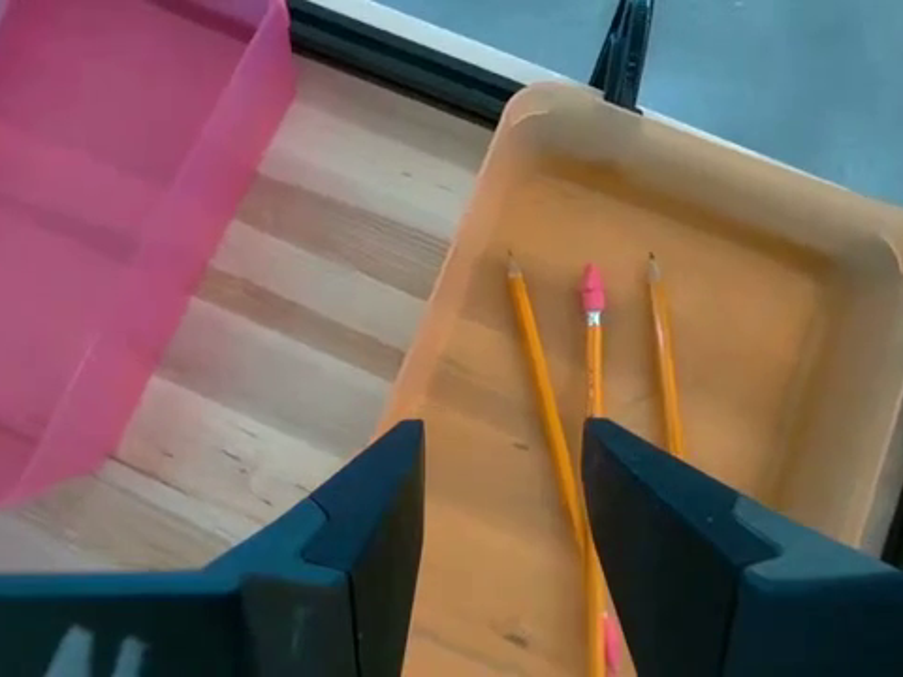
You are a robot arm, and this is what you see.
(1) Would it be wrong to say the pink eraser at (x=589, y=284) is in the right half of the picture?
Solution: no
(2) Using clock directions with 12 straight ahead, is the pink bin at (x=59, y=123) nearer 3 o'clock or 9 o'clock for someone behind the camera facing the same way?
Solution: 9 o'clock
